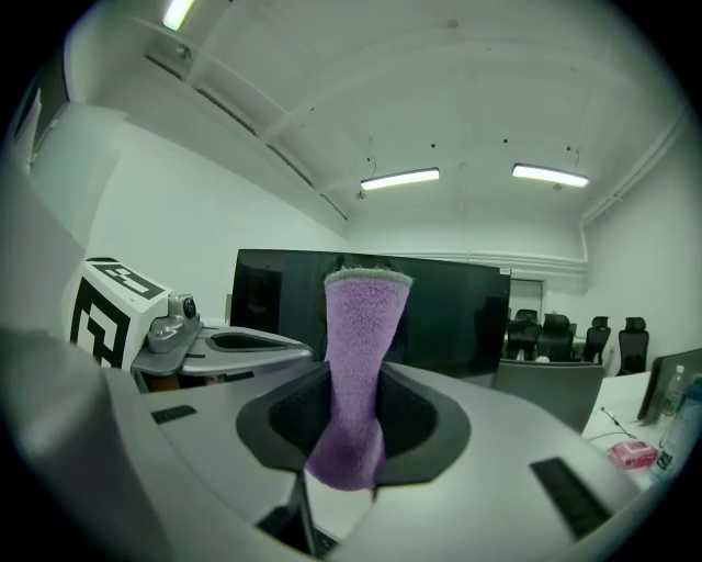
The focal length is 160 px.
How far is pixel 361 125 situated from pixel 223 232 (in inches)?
96.20

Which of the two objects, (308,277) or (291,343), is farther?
(308,277)

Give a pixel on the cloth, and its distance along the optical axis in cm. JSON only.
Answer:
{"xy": [359, 352], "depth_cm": 9.1}

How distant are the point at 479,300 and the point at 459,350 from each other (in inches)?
3.81

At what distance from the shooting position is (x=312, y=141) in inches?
89.58

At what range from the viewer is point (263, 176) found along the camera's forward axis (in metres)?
2.23

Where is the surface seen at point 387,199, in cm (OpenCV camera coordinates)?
(73.0, -178.7, 340.2)

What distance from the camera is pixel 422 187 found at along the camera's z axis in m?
2.80

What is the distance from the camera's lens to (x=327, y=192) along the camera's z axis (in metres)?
3.50

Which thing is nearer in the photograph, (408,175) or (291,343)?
(291,343)

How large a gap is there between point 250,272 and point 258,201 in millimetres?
2499

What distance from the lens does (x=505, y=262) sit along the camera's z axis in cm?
227.4

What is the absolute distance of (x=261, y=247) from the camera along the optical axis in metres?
2.29

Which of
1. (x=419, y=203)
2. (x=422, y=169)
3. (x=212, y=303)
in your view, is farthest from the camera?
(x=419, y=203)

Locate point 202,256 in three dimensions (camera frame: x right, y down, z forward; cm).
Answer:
(-182.2, -28.6, 155.9)

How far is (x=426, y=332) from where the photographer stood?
0.885ft

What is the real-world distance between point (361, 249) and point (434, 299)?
3740mm

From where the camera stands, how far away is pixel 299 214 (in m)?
2.97
